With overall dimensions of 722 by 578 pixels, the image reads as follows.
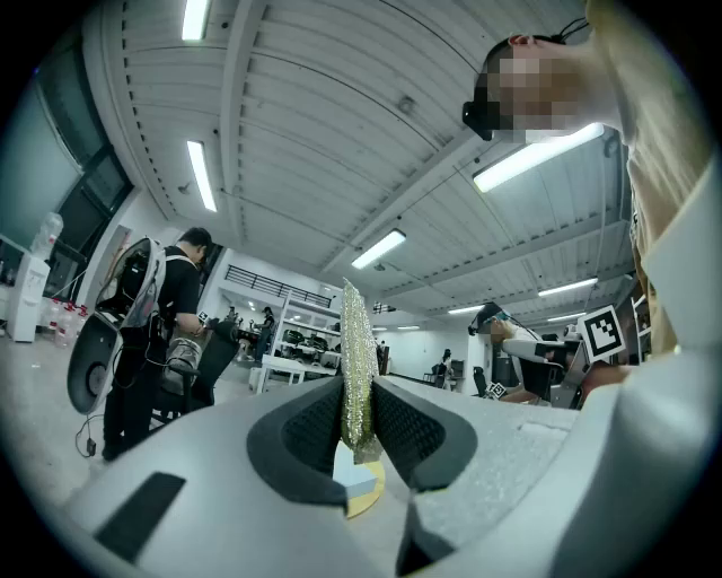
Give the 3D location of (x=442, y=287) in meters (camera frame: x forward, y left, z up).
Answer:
(4.090, -2.079, 0.115)

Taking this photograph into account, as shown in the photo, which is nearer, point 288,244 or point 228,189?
point 228,189

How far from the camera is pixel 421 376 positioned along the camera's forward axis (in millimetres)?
6037

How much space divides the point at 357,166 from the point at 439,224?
1364mm

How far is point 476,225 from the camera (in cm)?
205.7

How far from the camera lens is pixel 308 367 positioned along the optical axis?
11.067 feet

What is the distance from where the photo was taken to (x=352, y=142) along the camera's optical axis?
4.566 feet

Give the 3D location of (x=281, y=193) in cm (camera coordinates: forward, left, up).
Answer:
(212.6, 113.3, 140.8)

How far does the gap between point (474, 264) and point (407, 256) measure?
4.197 feet

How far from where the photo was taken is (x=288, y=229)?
293.0 centimetres

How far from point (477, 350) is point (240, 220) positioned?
791.7cm

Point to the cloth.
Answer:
[358,373]

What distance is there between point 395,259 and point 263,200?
8.360ft

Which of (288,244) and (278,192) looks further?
(288,244)

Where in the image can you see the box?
[352,483]

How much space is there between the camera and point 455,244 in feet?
8.372

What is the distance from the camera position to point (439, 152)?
1.294m

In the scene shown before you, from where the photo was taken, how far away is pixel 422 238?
259.7 centimetres

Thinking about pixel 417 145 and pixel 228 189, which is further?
pixel 228 189
